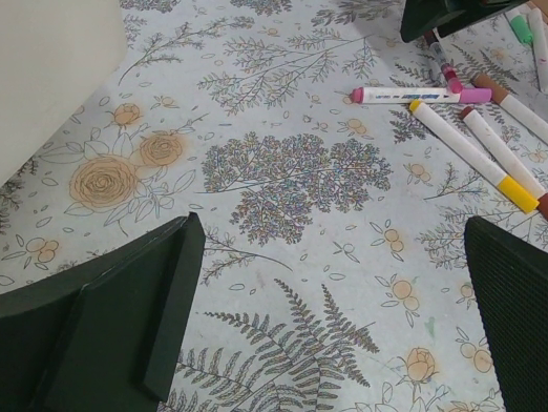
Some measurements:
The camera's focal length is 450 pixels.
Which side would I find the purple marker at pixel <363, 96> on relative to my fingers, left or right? Right
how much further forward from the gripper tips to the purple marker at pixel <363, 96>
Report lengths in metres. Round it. 0.19 meters
